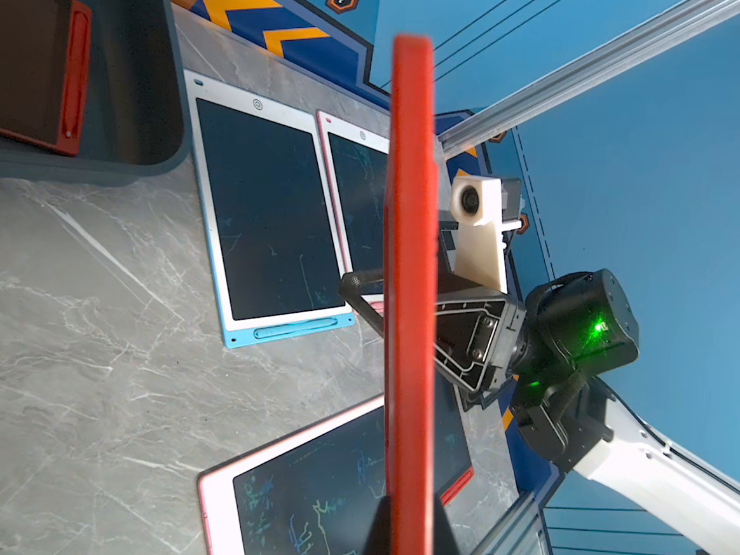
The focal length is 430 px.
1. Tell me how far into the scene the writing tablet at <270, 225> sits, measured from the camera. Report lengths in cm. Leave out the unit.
50.0
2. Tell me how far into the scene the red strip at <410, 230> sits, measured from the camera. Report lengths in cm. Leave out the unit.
5.6
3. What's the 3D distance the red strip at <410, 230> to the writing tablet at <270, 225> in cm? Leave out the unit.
47.6
